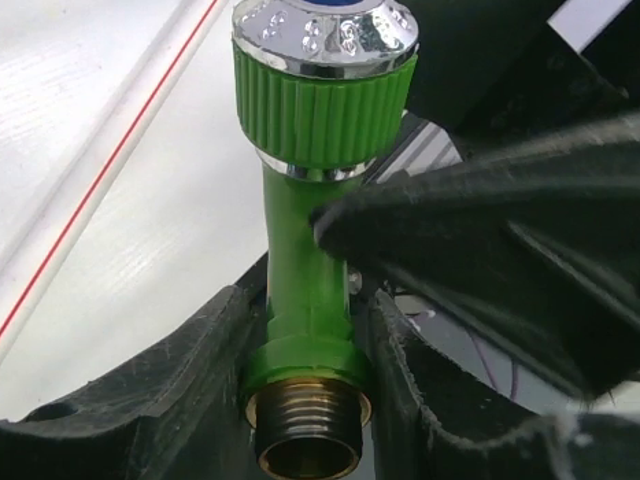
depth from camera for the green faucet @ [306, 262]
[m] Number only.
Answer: 0.130
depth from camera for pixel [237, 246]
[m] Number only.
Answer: 0.482
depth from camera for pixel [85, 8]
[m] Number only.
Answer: 0.416
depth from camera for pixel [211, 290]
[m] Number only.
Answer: 0.453
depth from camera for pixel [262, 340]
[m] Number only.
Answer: 0.129
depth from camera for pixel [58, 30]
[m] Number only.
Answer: 0.396
